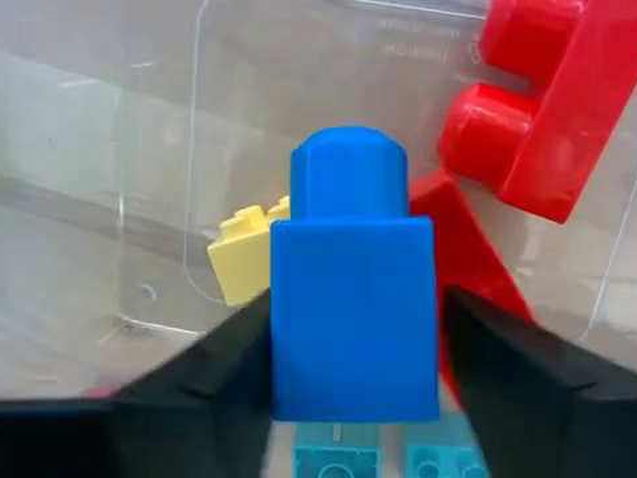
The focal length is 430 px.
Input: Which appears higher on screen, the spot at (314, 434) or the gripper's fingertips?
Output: The gripper's fingertips
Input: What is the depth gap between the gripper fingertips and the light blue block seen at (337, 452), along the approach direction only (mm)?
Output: About 24 mm
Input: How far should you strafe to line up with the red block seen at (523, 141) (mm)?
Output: Right 41 mm
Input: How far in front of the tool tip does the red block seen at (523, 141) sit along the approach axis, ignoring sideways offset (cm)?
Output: About 2.1 cm
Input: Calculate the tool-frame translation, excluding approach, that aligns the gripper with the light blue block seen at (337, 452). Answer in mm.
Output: Left 8 mm / down 72 mm
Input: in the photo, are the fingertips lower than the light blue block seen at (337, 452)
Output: No
